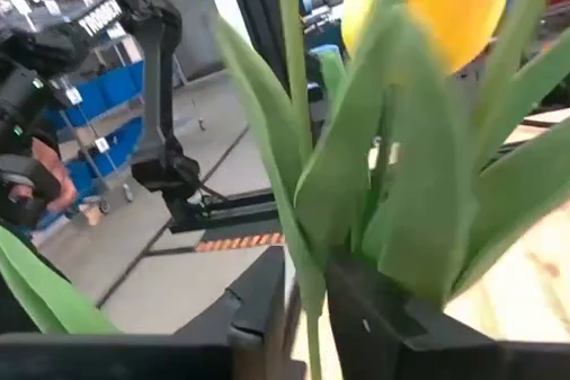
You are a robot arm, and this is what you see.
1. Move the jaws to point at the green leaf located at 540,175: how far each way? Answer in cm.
right 4.3 centimeters, up 3.4 centimeters
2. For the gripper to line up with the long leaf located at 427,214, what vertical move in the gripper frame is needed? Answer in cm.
up 2.5 centimeters
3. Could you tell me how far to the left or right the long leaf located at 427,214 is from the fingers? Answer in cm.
right 2.2 centimeters
